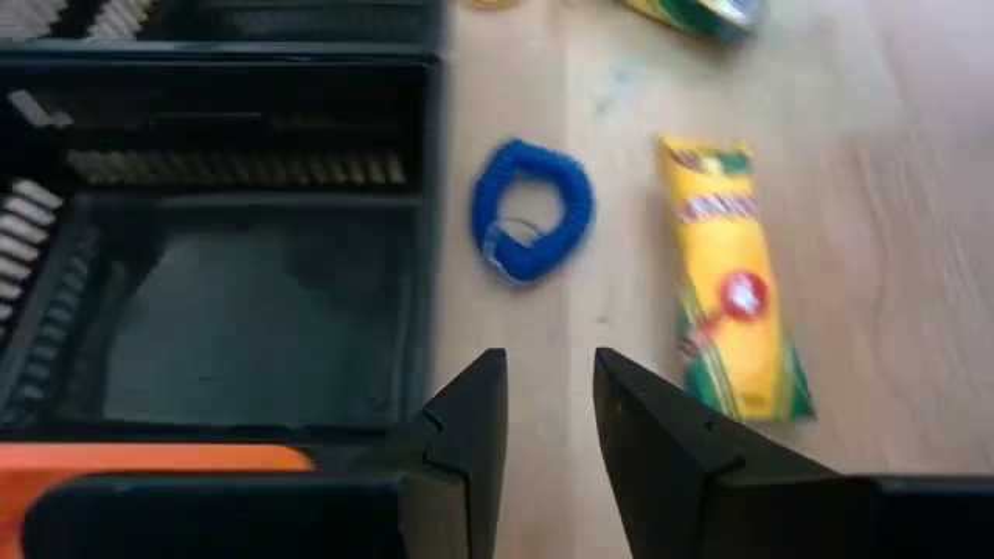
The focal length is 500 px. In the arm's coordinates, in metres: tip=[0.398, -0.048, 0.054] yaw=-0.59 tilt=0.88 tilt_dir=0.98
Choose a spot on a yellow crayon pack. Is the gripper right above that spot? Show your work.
Yellow crayon pack: pixel (729, 294)
Spot straight below the gripper: (535, 425)
Gap right in the image ≈ 0.056 m
Gap up in the image ≈ 0.031 m
Image right, in the arm's axes = (cos(yaw), sin(yaw)) = (cos(-0.59), sin(-0.59)) = (0.831, -0.556)
Image up, in the arm's axes = (-sin(yaw), cos(yaw)) = (0.556, 0.831)
Move = gap right × image right + gap up × image up = 0.056 × (0.831, -0.556) + 0.031 × (0.556, 0.831) = (0.064, -0.005) m
Target = tip + move = (0.398, -0.048) + (0.064, -0.005) = (0.462, -0.053) m
Length of the move = √(0.064² + (-0.005)²) = 0.064 m
Lined up (within 0.02 m)? 0.064 ≥ 0.02, so no
